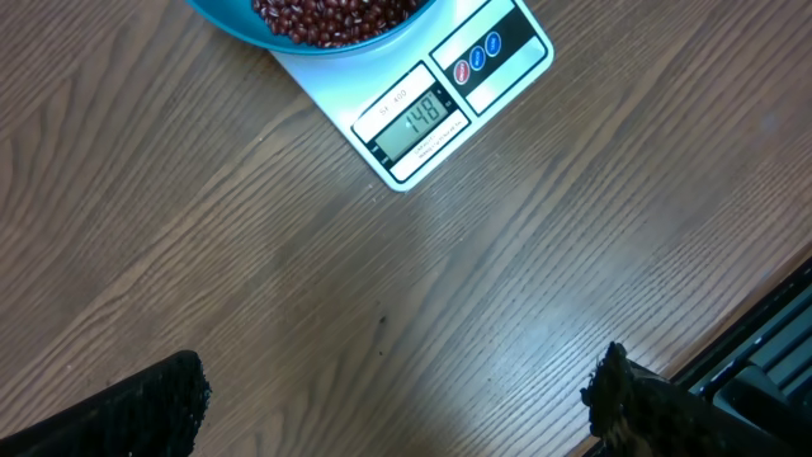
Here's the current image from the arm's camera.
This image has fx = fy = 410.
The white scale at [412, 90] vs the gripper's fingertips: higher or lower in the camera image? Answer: higher
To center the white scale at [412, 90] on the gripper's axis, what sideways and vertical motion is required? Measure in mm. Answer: right 4 / up 33
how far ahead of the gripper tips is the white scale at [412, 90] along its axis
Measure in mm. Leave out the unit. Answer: 227
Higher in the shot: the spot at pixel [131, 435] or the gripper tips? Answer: the gripper tips
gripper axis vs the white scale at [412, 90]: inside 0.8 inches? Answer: nope
